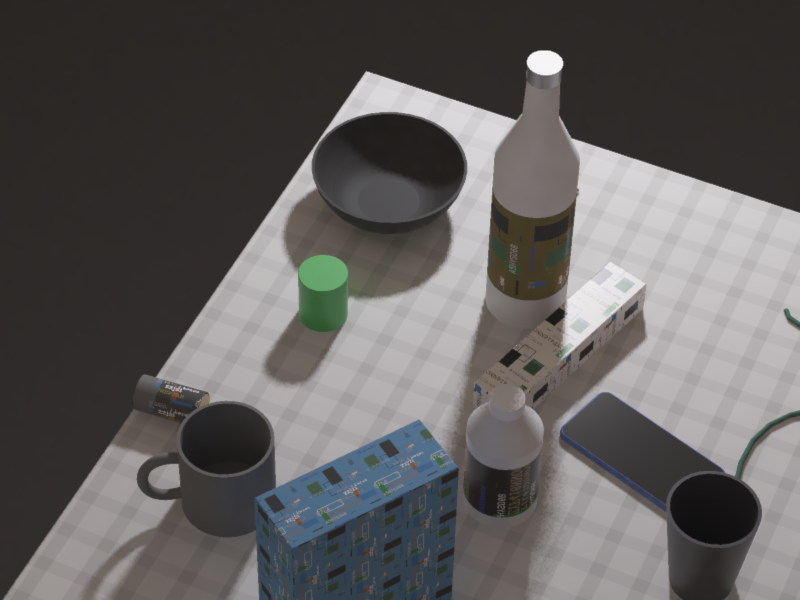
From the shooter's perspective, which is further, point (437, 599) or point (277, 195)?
point (277, 195)

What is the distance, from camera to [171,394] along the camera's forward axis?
2170mm

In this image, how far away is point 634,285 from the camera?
2262 millimetres

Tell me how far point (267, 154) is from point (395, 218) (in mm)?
1402

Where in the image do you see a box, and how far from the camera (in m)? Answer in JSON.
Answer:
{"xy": [566, 337], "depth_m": 2.218}

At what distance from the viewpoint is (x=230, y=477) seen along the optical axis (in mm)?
2045

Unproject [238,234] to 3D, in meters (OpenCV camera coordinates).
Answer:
(-0.240, -0.097, 3.625)

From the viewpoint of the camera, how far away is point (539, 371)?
7.188 ft

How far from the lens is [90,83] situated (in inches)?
151.03

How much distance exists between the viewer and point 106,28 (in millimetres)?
3922

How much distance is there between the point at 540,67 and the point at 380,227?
0.973ft

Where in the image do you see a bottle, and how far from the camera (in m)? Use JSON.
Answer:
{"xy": [502, 459], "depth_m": 2.047}

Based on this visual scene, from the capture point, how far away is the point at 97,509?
6.971 ft

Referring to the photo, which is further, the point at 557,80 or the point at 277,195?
the point at 277,195

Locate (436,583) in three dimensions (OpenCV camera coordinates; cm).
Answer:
(3.0, 23.3, 201.0)

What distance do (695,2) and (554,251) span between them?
1.873 metres

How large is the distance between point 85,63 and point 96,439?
762 millimetres

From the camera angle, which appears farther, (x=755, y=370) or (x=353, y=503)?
(x=755, y=370)

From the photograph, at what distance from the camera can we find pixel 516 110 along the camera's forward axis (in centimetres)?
381.1
